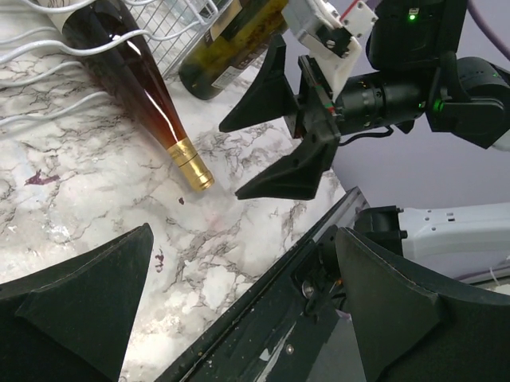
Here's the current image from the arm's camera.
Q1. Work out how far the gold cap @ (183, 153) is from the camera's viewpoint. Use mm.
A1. Close to 359 millimetres.

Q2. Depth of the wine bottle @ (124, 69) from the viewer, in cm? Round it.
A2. Its depth is about 33 centimetres.

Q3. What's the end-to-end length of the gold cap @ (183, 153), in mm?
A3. Approximately 61 millimetres.

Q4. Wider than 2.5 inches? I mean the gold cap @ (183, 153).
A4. Nope.

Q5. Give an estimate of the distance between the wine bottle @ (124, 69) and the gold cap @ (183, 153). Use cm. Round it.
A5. Roughly 11 centimetres.

